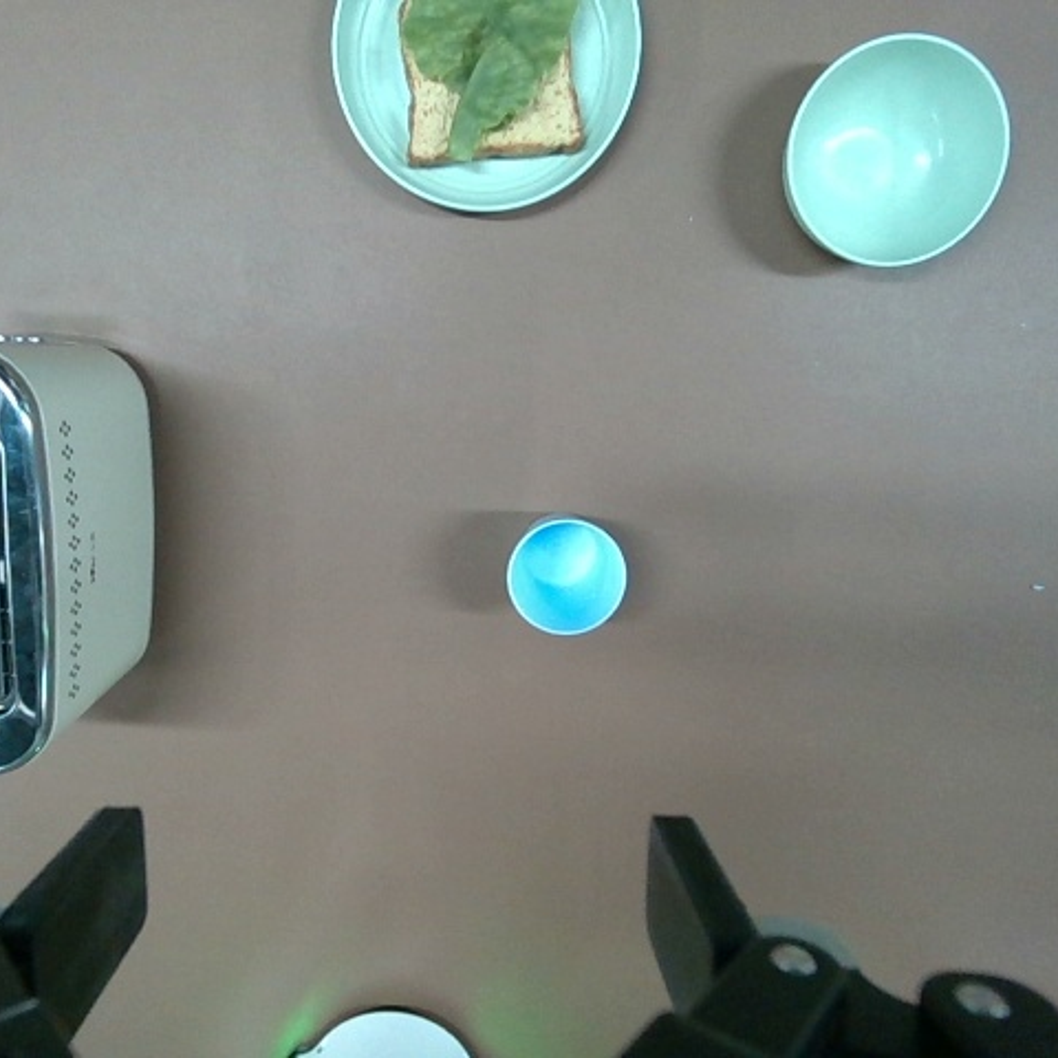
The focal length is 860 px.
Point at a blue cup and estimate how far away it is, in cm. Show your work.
Pixel: (565, 563)
Edge pixels: (508, 575), (624, 575)
Apparent size = 624 − 508 = 116 px
Actual size ≈ 8.1 cm
Distance from the camera = focal length × actual size / apparent size = 860 × 8.1 / 116 = 60.1 cm
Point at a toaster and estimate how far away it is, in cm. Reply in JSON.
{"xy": [7, 441], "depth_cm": 45.5}
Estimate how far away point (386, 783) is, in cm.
68.1
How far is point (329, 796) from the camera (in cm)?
68.5
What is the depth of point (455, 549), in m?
0.641
